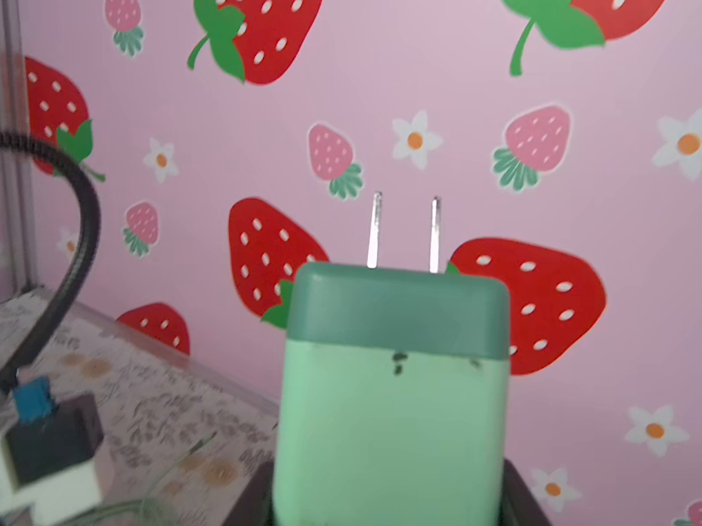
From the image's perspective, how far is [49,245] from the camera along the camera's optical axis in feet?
2.809

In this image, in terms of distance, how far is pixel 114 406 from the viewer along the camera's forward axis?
2.216 feet

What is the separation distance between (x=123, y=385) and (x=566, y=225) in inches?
24.93

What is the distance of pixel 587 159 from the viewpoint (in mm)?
458

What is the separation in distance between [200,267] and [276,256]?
5.58 inches

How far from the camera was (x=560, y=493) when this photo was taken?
594 millimetres

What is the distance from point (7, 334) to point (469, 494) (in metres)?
0.868

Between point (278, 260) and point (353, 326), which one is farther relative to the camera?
point (278, 260)

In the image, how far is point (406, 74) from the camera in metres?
0.508

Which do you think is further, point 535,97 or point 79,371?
point 79,371

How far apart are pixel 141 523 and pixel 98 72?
1.854 feet

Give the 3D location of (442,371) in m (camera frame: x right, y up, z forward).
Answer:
(0.016, -0.017, 0.081)

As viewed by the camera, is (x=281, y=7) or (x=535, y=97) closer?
(x=535, y=97)

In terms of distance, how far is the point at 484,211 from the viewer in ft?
1.713

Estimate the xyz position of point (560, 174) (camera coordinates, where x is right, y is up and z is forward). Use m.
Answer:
(0.225, 0.089, 0.474)

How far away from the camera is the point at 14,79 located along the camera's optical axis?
74.8 cm

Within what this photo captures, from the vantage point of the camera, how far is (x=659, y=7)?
0.389 metres

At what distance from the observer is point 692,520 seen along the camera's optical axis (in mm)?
532

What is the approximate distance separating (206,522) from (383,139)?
455 mm

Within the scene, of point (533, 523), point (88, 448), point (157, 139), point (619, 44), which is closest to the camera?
point (533, 523)

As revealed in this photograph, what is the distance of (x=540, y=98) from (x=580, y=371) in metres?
0.299

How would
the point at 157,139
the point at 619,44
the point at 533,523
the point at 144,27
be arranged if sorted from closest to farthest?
1. the point at 533,523
2. the point at 619,44
3. the point at 144,27
4. the point at 157,139

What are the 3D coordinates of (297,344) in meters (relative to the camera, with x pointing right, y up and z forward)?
(-0.009, -0.013, 0.085)
